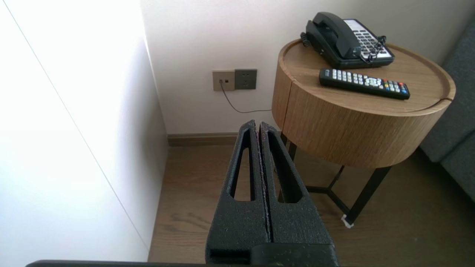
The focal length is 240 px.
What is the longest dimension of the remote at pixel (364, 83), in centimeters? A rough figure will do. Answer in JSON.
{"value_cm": 18}
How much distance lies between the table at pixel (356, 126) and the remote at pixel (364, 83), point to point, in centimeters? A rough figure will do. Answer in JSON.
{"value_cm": 10}
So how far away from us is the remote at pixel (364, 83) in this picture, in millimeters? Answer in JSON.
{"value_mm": 493}
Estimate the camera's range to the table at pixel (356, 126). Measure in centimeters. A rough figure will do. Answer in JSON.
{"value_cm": 47}
